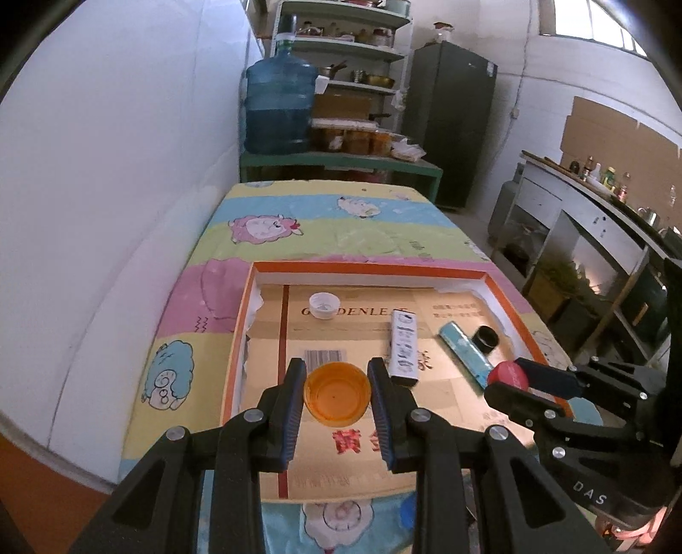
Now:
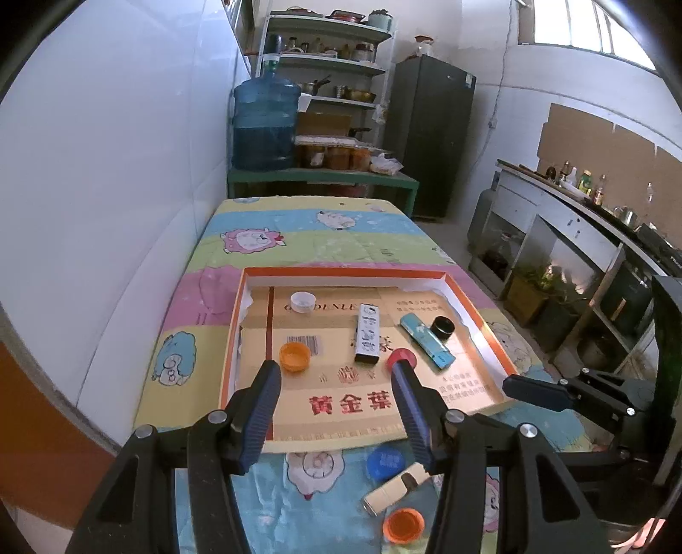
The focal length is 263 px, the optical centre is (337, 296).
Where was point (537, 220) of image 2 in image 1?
[561, 216]
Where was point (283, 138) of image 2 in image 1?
[299, 121]
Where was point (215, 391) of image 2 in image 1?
[214, 417]
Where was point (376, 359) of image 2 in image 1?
[414, 382]
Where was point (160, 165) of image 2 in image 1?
[155, 142]
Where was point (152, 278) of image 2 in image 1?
[143, 275]
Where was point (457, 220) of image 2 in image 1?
[477, 212]
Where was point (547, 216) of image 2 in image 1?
[571, 212]
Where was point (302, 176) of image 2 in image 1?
[319, 160]
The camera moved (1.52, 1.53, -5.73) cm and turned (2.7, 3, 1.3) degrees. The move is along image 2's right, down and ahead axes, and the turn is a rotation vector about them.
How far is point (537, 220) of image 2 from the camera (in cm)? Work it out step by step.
Same point in image 1: (561, 216)
Lens distortion: too large to triangulate
Estimated depth: about 103.1 cm
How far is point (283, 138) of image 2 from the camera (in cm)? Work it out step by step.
Same point in image 1: (299, 121)
Lens distortion: too large to triangulate
Estimated depth: about 88.7 cm
